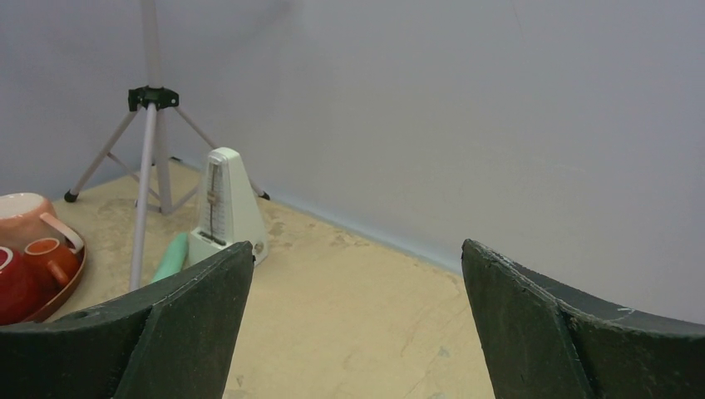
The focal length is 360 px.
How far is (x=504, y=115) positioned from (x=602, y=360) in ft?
1.74

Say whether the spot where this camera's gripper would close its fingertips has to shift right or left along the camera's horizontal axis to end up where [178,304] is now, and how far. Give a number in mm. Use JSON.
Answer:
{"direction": "left", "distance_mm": 42}

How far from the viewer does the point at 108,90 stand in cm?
77.2

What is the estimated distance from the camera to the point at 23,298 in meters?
0.44

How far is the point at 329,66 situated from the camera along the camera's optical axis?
0.63 m

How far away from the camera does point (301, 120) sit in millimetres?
708

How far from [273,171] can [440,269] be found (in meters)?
0.41

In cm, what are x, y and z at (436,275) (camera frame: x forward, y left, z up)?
(64.5, -13.9, -12.7)

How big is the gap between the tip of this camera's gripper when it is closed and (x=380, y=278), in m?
0.49

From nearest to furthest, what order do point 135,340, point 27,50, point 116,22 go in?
point 135,340
point 27,50
point 116,22

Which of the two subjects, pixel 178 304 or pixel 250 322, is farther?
pixel 250 322

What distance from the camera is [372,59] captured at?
0.59m

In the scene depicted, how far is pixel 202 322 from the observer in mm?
101

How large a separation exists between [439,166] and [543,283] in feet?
1.75

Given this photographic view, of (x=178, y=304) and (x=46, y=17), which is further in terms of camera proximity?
(x=46, y=17)

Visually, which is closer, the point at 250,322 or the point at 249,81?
the point at 250,322

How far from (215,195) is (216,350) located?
0.45 meters

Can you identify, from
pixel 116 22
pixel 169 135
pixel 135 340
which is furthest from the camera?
pixel 169 135

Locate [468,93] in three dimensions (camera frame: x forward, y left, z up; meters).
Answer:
(0.548, -0.166, 0.169)

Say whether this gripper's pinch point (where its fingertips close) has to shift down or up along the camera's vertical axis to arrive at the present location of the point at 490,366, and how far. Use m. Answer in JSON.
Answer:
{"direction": "down", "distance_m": 0.027}

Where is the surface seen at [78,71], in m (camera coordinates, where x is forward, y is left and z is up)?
(0.710, 0.559, 0.266)

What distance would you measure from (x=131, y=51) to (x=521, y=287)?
0.95 metres

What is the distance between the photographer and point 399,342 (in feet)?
1.67

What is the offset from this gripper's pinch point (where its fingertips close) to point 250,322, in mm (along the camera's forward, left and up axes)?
(362, 152, -140)

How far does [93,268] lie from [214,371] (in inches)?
23.10

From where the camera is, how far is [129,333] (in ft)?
0.23

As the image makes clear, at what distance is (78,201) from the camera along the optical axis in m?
0.70
